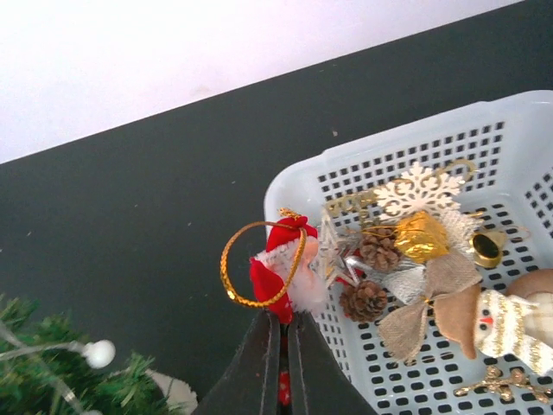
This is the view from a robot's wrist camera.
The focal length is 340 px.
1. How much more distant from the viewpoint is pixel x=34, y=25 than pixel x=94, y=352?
251 mm
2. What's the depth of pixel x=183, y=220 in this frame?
461 mm
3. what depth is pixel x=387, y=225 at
332 mm
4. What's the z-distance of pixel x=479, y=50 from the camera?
432 mm
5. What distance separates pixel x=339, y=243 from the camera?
331 mm
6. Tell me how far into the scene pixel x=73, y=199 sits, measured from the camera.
557 mm
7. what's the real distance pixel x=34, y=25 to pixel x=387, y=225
520 mm
